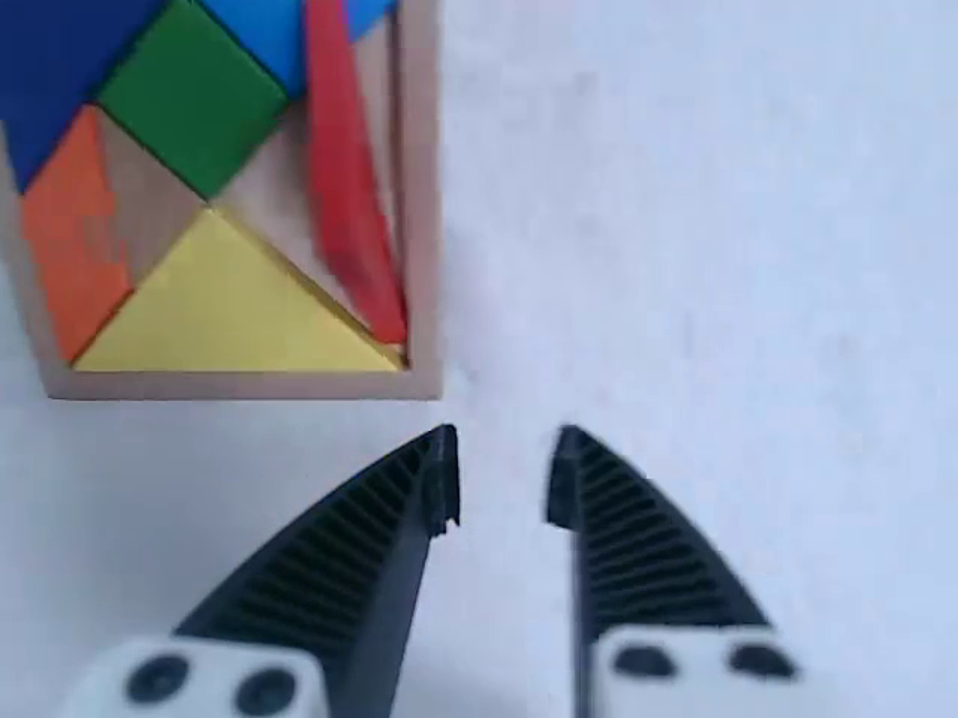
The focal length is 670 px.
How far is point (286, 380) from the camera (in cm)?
20.1
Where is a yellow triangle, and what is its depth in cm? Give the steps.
Location: (231, 307)
Endpoints: (237, 371), (238, 221)
Size in the image = √((238 − 237)² + (371 − 221)²) = 150 px
True size ≈ 4.4 cm
Distance = focal length × true size ÷ size in the image = 670 × 4.4 ÷ 150 = 19.7 cm
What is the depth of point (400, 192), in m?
0.18
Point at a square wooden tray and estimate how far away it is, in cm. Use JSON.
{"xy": [421, 181], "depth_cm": 17.6}
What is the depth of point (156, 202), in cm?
17.8
